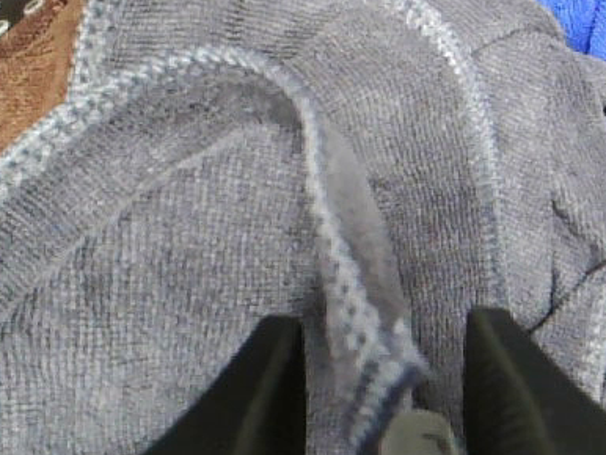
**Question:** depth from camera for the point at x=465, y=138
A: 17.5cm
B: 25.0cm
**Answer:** A

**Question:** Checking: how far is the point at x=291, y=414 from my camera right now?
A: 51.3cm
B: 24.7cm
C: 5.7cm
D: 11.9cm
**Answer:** D

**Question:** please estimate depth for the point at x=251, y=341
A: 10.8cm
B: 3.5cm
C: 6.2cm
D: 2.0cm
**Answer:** A

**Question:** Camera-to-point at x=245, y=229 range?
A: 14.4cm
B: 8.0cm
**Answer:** A

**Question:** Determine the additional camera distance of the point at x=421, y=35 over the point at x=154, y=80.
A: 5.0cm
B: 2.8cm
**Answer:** B

